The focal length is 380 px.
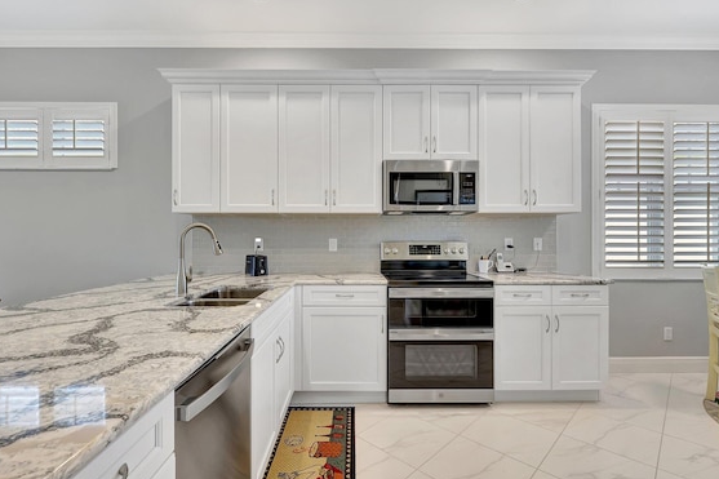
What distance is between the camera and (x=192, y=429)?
100cm

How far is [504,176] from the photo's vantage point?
299cm

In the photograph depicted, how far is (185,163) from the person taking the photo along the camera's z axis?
2930 millimetres

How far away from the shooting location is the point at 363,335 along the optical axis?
2691mm

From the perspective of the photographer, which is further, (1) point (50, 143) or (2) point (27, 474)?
(1) point (50, 143)

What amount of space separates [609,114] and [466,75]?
1.41m

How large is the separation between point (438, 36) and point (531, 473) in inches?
127

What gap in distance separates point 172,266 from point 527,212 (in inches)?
117

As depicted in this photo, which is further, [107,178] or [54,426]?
[107,178]

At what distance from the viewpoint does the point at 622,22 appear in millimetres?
3121

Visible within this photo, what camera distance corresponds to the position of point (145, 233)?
10.7ft

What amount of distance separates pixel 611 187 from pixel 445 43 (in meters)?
1.90

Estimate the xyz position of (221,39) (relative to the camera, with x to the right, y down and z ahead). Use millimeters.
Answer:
(-1186, -1716, 3253)

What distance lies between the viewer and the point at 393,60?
3293 millimetres

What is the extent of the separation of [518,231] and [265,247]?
87.5 inches

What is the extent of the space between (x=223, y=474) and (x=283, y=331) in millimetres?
1082

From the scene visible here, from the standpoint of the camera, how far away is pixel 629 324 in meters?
3.32

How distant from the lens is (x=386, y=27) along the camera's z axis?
3153mm

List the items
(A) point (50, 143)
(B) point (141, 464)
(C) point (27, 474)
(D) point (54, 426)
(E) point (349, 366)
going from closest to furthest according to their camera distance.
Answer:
1. (C) point (27, 474)
2. (D) point (54, 426)
3. (B) point (141, 464)
4. (E) point (349, 366)
5. (A) point (50, 143)

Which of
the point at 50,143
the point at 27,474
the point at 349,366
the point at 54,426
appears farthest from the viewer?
the point at 50,143

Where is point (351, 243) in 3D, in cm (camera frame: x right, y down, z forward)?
(-7, 4, 331)

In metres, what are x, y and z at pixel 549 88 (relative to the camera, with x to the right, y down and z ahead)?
(1.48, -1.18, 2.98)

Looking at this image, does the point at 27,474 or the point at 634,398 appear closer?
the point at 27,474
